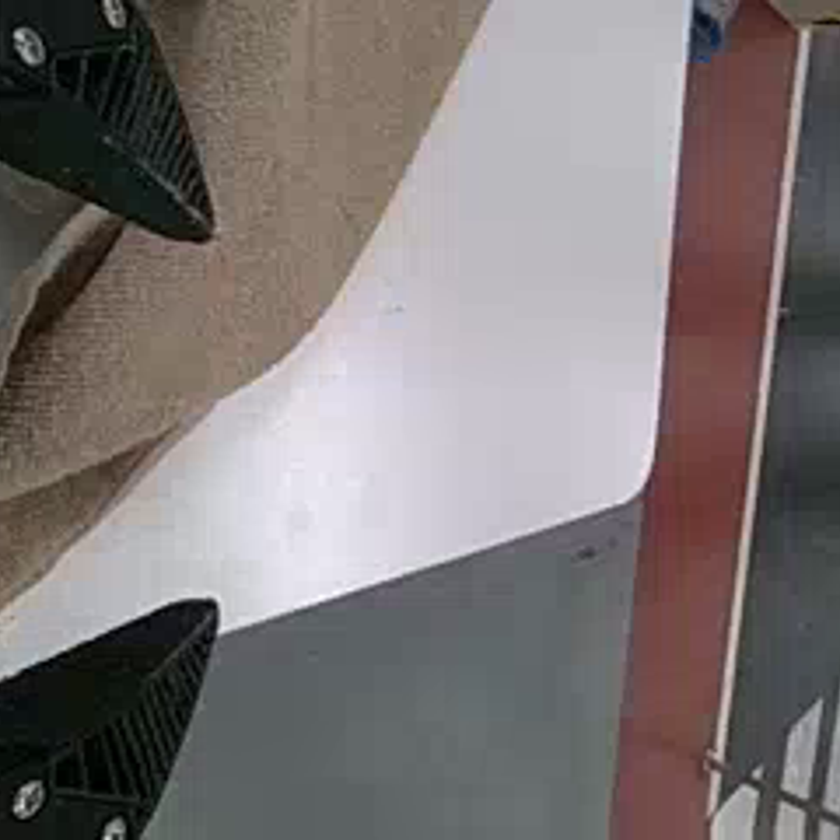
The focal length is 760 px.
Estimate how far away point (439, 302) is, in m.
0.386
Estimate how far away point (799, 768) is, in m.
4.193
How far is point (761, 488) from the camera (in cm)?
320.8
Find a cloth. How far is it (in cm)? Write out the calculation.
Position in the image: (148, 323)
Edges: (46, 252), (264, 370)
Size in pixels = √((264 - 46)² + (370 - 252)²) = 248 px
True size ≈ 8.6 cm
Distance = focal length × true size / size in pixels = 760 × 8.6 / 248 = 26.4 cm
